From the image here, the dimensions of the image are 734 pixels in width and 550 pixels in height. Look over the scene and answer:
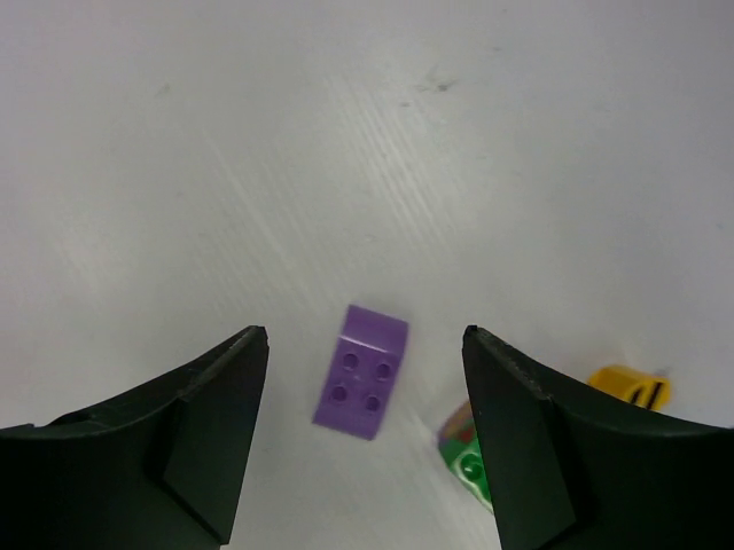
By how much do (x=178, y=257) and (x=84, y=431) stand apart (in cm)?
16.9

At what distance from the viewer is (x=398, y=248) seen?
0.748ft

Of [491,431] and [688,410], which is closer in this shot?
[491,431]

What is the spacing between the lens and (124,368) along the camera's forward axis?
222mm

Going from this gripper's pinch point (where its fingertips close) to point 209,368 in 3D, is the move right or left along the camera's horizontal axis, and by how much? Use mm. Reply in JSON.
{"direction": "left", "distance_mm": 36}

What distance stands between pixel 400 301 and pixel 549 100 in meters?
0.13

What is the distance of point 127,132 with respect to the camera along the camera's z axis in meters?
0.22

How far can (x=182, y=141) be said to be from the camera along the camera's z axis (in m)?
0.22

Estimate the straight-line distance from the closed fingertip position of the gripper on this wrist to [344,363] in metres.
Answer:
0.06

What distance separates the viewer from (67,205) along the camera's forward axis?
0.22 m

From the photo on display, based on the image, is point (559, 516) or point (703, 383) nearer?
point (559, 516)

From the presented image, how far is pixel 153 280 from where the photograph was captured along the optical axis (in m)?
0.22

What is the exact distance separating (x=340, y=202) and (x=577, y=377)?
15.2cm

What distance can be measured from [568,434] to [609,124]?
0.21 metres

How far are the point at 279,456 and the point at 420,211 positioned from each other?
142 millimetres

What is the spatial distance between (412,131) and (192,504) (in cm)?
19.1

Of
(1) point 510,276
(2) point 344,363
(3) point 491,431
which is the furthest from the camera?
(1) point 510,276

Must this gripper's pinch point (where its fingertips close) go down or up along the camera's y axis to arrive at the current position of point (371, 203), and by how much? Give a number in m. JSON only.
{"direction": "up", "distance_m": 0.056}

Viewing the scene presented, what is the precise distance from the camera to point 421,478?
0.23 m

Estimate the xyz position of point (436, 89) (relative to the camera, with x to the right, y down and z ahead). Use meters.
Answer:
(0.037, -0.093, 0.228)

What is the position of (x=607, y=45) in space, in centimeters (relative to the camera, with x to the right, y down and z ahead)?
(12.7, -11.8, 23.2)

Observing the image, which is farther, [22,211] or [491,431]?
[22,211]

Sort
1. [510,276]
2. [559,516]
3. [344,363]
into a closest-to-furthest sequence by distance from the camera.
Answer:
1. [559,516]
2. [344,363]
3. [510,276]

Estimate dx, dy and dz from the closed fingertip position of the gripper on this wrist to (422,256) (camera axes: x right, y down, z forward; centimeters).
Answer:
(3.0, -2.9, 7.9)

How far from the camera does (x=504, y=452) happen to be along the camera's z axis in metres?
0.10

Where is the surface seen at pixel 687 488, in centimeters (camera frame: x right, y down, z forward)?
(3.5, 2.3, 4.8)

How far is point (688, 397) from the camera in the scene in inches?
9.26
